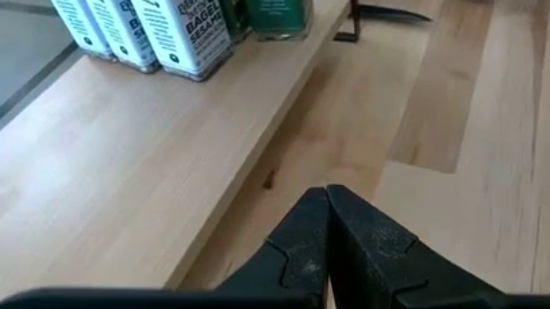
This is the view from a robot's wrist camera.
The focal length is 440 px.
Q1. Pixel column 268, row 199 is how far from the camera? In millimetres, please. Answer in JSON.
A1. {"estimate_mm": 292}

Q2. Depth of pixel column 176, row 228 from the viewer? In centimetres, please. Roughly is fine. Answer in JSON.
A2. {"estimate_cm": 24}

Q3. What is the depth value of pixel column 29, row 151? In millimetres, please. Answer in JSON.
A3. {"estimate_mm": 300}

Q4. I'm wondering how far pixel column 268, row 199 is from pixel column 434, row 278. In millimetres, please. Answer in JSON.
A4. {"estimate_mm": 233}

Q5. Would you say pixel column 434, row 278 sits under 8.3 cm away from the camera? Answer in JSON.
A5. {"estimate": true}

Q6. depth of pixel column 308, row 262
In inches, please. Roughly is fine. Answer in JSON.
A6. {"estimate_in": 3}

